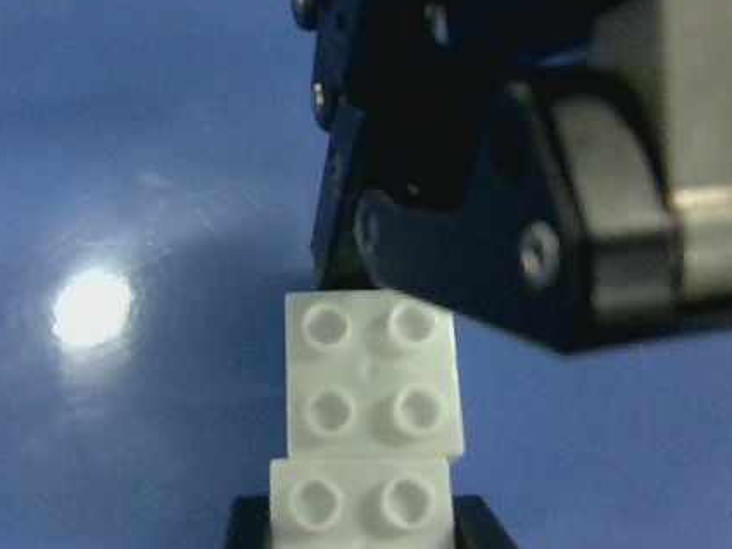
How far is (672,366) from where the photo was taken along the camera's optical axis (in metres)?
0.17

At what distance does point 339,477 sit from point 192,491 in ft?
0.12

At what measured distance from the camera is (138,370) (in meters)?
0.17

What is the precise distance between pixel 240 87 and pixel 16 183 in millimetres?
57

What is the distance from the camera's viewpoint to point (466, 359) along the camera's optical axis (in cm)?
17.0

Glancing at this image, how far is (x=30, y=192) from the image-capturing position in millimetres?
180

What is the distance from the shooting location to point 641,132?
0.07m

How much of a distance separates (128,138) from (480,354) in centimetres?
9.5

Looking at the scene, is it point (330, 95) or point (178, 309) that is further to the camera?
point (178, 309)

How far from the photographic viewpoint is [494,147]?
0.07 meters

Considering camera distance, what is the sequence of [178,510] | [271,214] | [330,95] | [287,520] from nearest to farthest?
1. [330,95]
2. [287,520]
3. [178,510]
4. [271,214]

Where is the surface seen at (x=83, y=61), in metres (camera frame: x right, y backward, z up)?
(-0.070, -0.193, 0.053)

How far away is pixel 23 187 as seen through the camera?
180 mm

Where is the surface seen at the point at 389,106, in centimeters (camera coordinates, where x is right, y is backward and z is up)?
(0.3, -10.5, 2.2)

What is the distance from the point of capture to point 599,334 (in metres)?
0.07

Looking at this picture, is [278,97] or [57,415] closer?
[57,415]

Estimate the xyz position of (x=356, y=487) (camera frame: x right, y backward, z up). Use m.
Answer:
(-0.002, -0.137, -0.036)

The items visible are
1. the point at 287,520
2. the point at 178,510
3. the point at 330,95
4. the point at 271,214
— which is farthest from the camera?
the point at 271,214

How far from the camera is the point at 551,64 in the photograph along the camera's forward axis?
0.07m

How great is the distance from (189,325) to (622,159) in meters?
0.12

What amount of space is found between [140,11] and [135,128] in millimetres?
35

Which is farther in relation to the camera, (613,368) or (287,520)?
(613,368)
